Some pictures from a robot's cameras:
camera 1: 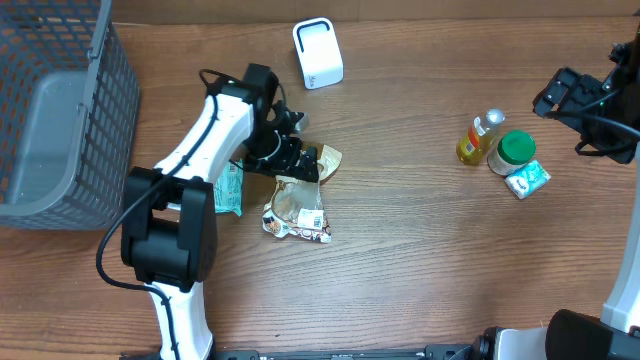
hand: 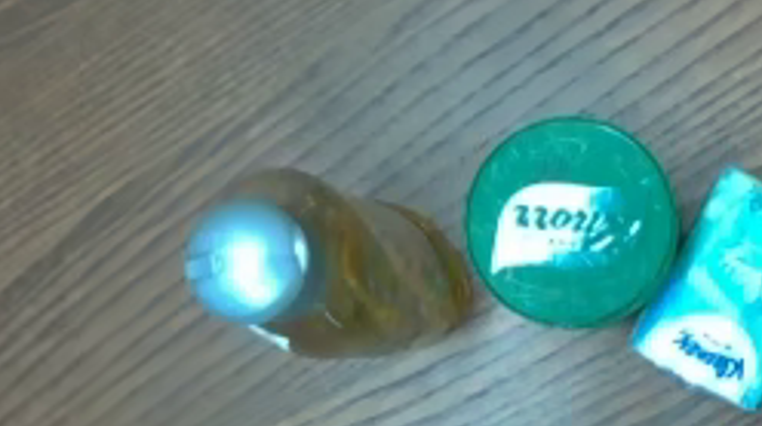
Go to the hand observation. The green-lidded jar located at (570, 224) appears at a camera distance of 29.7 cm.
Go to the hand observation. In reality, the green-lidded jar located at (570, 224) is 6.4 cm wide.
